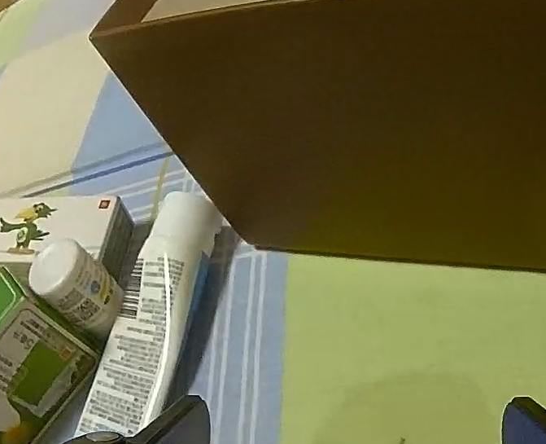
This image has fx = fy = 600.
1. Where along the depth axis is the spot at (102, 301), counting from the camera? (in millimeters) Tell me briefly.
I'd estimate 248 millimetres.
2. Where along the depth axis is the spot at (501, 338), counting from the camera? (in millimeters) Tell me briefly.
I'd estimate 194 millimetres.
3. Where along the depth axis is the spot at (365, 302), counting from the camera? (in millimeters) Tell me briefly.
I'd estimate 224 millimetres.
4. Where along the depth axis is the spot at (361, 420), counting from the camera? (in millimeters) Tell me briefly.
I'd estimate 197 millimetres.
5. Where along the depth axis is the spot at (198, 416), counting from the camera? (in millimeters) Tell me briefly.
I'd estimate 123 millimetres.
6. Where along the depth axis is the spot at (254, 180), counting from the camera? (in millimeters) Tell me briefly.
I'd estimate 211 millimetres.
7. Estimate how far the spot at (501, 338) lies from the spot at (365, 302) in the physical scene. (in millimeters) Tell me briefly.
Around 53 millimetres, point to point.
8. i need the depth for the spot at (33, 248)
(in millimeters) Tell me briefly.
The spot at (33, 248) sits about 275 millimetres away.
